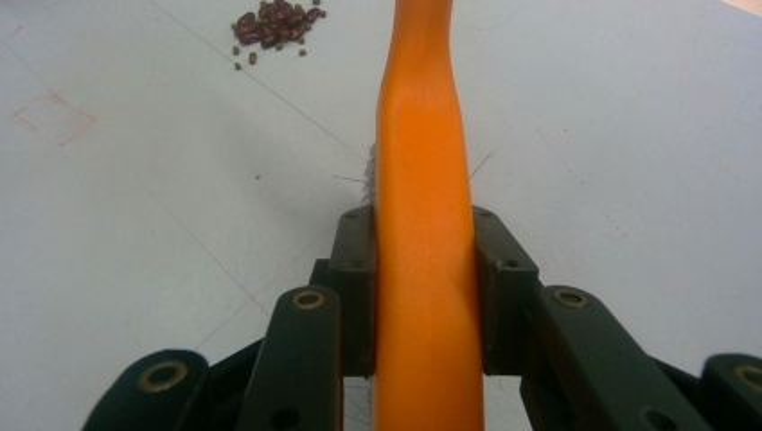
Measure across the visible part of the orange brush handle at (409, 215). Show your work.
Real size: about 2.2 cm
Endpoints: (376, 215), (471, 215)
Size in pixels = 471 - 376 = 95 px
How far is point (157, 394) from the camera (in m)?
0.053
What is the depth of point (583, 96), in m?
0.247
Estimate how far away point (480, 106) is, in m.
0.241
